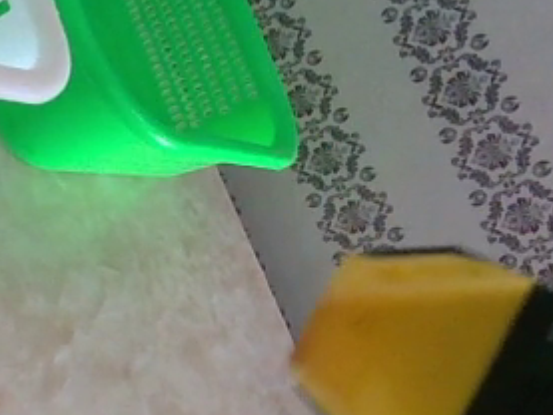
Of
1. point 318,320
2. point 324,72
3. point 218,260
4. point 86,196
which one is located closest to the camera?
point 318,320

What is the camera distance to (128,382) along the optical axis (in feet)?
1.434

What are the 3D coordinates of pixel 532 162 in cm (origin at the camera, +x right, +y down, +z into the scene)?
(20.9, -3.6, 67.6)

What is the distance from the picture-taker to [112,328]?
44.8 cm

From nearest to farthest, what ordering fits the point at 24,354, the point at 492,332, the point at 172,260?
1. the point at 492,332
2. the point at 24,354
3. the point at 172,260

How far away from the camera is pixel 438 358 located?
17.0 centimetres

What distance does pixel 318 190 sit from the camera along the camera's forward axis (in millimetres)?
740

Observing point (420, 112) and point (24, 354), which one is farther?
point (420, 112)

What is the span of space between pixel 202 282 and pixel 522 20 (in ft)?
1.127

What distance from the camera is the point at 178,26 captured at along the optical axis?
611mm

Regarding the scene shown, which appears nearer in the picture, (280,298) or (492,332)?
(492,332)

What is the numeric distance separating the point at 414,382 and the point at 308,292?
0.581 meters

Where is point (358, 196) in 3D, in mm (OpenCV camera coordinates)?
(73, -9, 727)

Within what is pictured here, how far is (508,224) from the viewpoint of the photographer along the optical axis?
0.683 m

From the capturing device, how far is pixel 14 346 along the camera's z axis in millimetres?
369

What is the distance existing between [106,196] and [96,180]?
1.2 centimetres

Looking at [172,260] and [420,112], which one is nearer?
[172,260]

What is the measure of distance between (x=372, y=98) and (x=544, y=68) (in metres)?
0.142

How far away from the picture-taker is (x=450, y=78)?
69.8cm

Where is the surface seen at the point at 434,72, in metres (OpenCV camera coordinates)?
(0.134, -0.115, 0.702)

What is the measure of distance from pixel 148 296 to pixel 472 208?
1.051 feet

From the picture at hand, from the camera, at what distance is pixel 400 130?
71.3 cm

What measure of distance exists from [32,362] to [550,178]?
0.463 m
